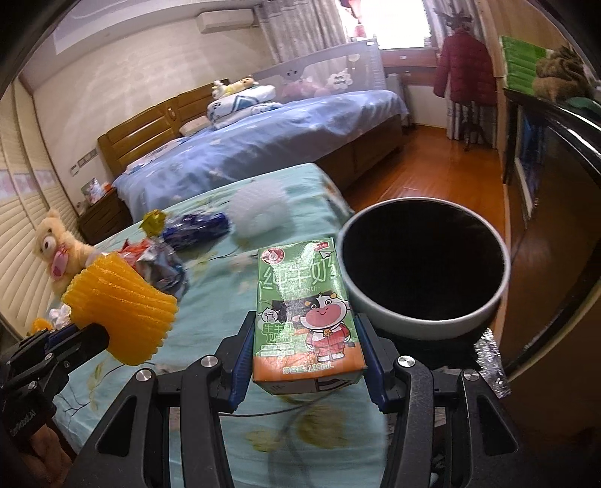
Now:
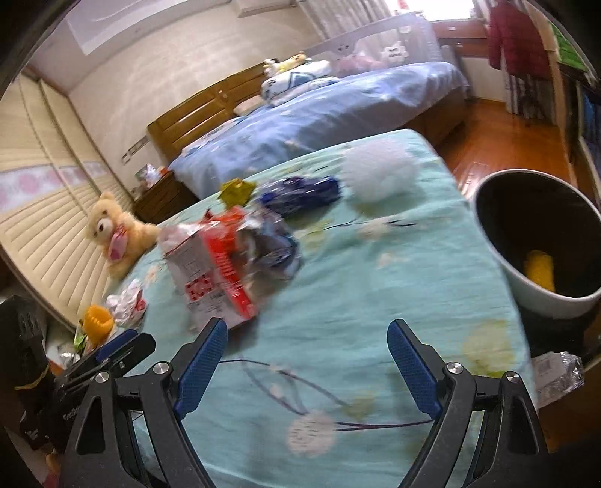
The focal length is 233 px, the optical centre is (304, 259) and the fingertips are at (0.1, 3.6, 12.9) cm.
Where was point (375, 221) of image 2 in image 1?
[242, 254]
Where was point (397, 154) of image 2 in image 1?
[272, 194]
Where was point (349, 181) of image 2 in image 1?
[232, 219]
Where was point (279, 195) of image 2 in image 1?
[178, 230]
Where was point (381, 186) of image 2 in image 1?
[254, 223]
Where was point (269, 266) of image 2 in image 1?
[162, 290]
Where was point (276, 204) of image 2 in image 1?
[176, 238]
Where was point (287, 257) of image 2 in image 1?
[176, 283]
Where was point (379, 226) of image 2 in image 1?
[244, 258]
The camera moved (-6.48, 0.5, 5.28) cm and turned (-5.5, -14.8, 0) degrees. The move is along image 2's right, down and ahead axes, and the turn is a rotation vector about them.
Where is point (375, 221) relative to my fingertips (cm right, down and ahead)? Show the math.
In image 1: (242, 254)
Lens distortion: small
Corrected for the turn = (242, 254) rotated by (5.5, 14.8, 0) degrees = (303, 232)
Disparity in x = 303 − 375 = -72 px
Pixels from centre = 303 − 304 = -1 px
Depth = (focal length × move right − pixels from centre × move ahead) / disparity = (233 × (-6.48) − (-1) × 5.28) / (-72) = (-1509.84 − (-5.28)) / (-72) = -1504.56 / (-72) = 20.9 cm
Right of the camera ≈ 6.5 cm
Down from the camera ≈ -3.5 cm
From the fingertips = (right, down, depth) − fingertips = (6.5, -3.5, 20.9) − (0.1, 3.6, 12.9) = (6.4, -7.1, 8.0) cm
Would closing now pinch that exact spot? no
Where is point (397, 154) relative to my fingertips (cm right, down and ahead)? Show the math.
In image 1: (272, 194)
Lens distortion: too large to triangulate
Depth ≈ 20.2 cm
Right of the camera ≈ 9.3 cm
Down from the camera ≈ -10.6 cm
From the fingertips = (right, down, depth) − fingertips = (9.3, -10.6, 20.2) − (0.1, 3.6, 12.9) = (9.2, -14.2, 7.3) cm
Would closing now pinch that exact spot? no
